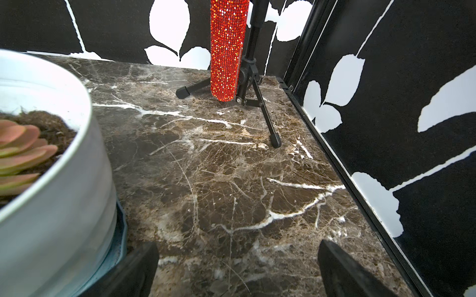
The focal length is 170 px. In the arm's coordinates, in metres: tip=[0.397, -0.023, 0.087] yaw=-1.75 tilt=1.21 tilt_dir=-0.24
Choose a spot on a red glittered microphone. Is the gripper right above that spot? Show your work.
Red glittered microphone: pixel (228, 11)
Spot straight below the gripper: (222, 273)
Error right in the picture ≈ -0.020 m (as if seen from straight overhead; perspective puts the point's pixel right of the landing spot)
Error up in the picture ≈ 0.173 m
Picture right, in the arm's axes = (cos(yaw), sin(yaw)) = (cos(-1.75), sin(-1.75)) = (-0.178, -0.984)
Picture up, in the arm's axes = (-sin(yaw), cos(yaw)) = (0.984, -0.178)
Move = error right · picture right + error up · picture up = -0.020 · (-0.178, -0.984) + 0.173 · (0.984, -0.178) = (0.174, -0.011) m
Goal = tip + move = (0.397, -0.023) + (0.174, -0.011) = (0.571, -0.034) m
Distance to move = √(0.174² + (-0.011)²) = 0.174 m
Lined up (within 0.02 m)? 0.174 ≥ 0.02, so no
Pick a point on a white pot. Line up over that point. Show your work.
White pot: pixel (58, 221)
Spot straight below the gripper: (222, 273)
Error right in the picture ≈ -0.077 m
Error up in the picture ≈ -0.002 m
Picture right, in the arm's axes = (cos(yaw), sin(yaw)) = (cos(-1.75), sin(-1.75)) = (-0.178, -0.984)
Picture up, in the arm's axes = (-sin(yaw), cos(yaw)) = (0.984, -0.178)
Move = error right · picture right + error up · picture up = -0.077 · (-0.178, -0.984) + (-0.002) · (0.984, -0.178) = (0.012, 0.076) m
Goal = tip + move = (0.397, -0.023) + (0.012, 0.076) = (0.409, 0.053) m
Distance to move = √(0.012² + 0.076²) = 0.077 m
Lined up before the move (within 0.02 m)? 0.077 ≥ 0.02, so no
